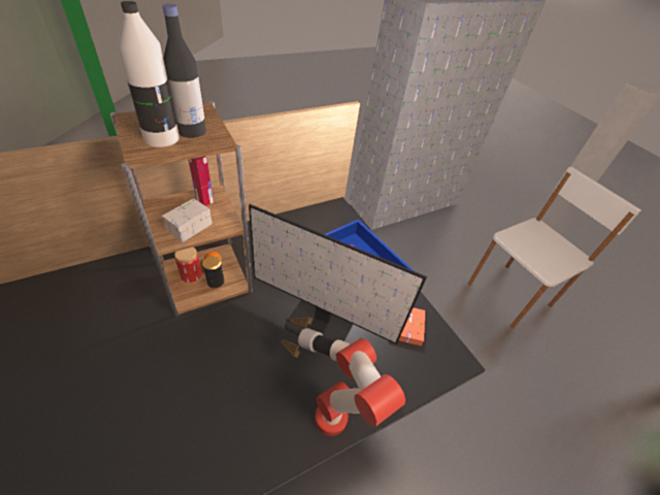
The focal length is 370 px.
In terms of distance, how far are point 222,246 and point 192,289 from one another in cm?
24.1

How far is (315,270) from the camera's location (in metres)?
1.196

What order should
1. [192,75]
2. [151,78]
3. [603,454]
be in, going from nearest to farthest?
[151,78] → [192,75] → [603,454]

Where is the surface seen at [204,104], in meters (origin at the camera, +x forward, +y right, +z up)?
(1.150, -0.385, 0.439)

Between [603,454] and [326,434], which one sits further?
[603,454]

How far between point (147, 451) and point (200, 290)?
1.828ft

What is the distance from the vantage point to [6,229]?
1.252 m

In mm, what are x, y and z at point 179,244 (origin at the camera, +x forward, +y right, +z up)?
(1158, -465, 8)

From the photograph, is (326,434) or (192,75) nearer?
(192,75)

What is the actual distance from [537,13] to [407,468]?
2.568 meters

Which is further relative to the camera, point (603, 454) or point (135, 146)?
point (603, 454)

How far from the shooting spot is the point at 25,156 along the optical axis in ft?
3.715

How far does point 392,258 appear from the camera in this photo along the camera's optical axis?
1590 mm

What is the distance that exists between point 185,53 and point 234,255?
0.847 m

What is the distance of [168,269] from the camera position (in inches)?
58.25

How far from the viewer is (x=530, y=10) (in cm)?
213.1

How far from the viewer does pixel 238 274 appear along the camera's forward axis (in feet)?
4.910

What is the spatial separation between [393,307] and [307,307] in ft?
1.307

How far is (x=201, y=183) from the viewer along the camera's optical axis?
4.008ft

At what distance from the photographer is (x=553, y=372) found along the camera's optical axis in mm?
2163

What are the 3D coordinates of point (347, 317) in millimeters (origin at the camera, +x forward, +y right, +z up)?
(1279, 58, -238)

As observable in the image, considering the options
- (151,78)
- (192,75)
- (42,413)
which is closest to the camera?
(151,78)

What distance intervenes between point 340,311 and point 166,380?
59.8cm
